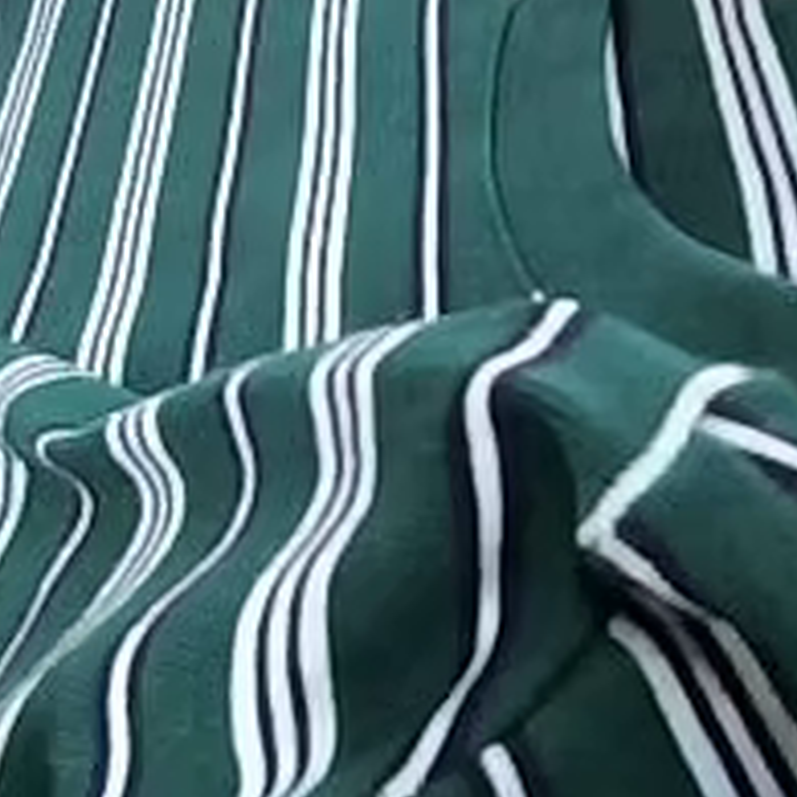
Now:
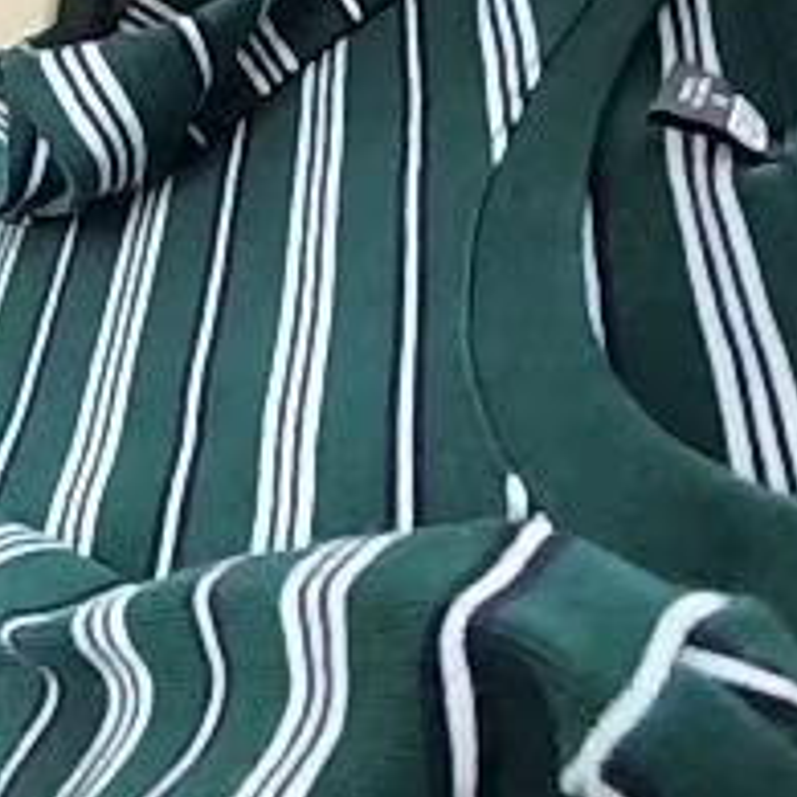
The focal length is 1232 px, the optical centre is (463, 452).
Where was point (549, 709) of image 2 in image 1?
[570, 465]
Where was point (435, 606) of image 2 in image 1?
[460, 376]
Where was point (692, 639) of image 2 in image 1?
[712, 408]
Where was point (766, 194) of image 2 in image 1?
[796, 17]
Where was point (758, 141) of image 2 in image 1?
out of view
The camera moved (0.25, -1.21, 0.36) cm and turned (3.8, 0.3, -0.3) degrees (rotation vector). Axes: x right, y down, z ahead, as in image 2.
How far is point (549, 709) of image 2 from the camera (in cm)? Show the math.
Match in image 1: (570, 465)
Lens distortion: small
With the camera's turn undone = (570, 465) rotated by (-3.8, -0.3, 0.3) degrees = (564, 547)
Disparity in y = 547 - 709 = -162 px
Pixels from centre = 547 - 452 = 95 px
Depth = (focal length · move down - pixels from centre · move ahead) / disparity = (1232 · (-1.21) - 95 · 0.36) / (-162) = (-1490.72 - 34.2) / (-162) = -1524.92 / (-162) = 9.4 cm
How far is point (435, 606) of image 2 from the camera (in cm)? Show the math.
Match in image 1: (460, 376)
Lens distortion: small
With the camera's turn undone = (460, 376) rotated by (-3.8, -0.3, 0.3) degrees = (454, 458)
Disparity in y = 458 - 606 = -148 px
Pixels from centre = 458 - 452 = 6 px
Depth = (focal length · move down - pixels from centre · move ahead) / disparity = (1232 · (-1.21) - 6 · 0.36) / (-148) = (-1490.72 - 2.16) / (-148) = -1492.88 / (-148) = 10.1 cm
